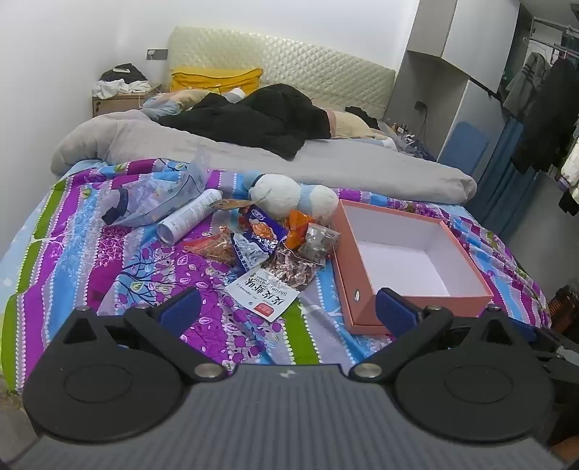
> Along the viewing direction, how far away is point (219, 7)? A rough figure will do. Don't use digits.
Fifty-nine inches
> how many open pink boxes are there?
There is one open pink box.
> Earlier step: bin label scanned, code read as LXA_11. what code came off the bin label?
LXA_11
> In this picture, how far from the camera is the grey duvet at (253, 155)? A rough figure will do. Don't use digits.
Thirty-six inches
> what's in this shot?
A bed with colourful striped bedding holds a pile of packets, a white tube and an open pink box, with black gripper fingers in the foreground.
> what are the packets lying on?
a bed with a patterned, striped cover
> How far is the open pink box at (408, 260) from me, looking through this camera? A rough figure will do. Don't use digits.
Twenty-nine inches
